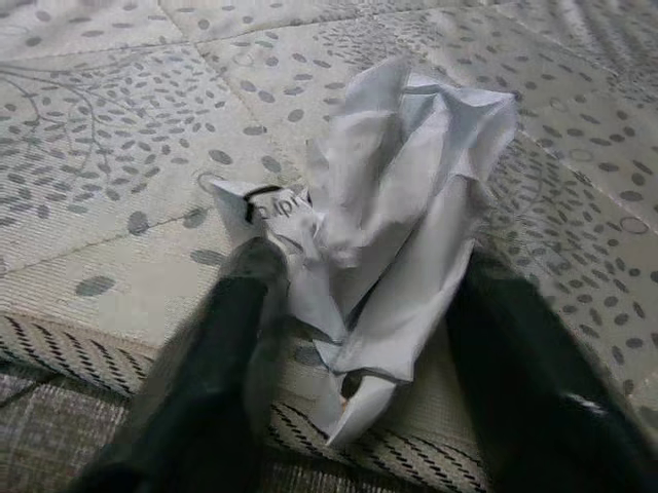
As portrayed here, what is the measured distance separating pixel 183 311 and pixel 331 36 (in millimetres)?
141

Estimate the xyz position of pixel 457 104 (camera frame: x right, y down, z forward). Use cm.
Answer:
(3.1, -3.4, 10.2)

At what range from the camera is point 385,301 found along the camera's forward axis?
3.46 inches

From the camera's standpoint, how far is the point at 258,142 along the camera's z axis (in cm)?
12.8

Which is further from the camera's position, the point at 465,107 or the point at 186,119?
the point at 186,119

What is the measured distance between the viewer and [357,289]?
0.297 feet

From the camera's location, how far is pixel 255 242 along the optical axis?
0.344 feet

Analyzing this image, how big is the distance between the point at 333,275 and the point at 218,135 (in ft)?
0.211

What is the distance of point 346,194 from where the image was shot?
0.092m

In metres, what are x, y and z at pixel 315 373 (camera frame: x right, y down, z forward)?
(-0.003, 0.028, 0.090)

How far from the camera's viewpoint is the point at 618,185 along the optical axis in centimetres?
14.0

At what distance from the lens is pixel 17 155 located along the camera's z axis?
0.367 ft

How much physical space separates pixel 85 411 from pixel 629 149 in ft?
0.614

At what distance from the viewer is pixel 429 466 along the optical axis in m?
0.074

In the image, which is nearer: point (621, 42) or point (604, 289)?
point (604, 289)

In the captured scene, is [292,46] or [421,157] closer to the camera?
[421,157]

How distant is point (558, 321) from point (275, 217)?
0.068 m

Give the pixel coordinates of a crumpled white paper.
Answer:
[390, 205]
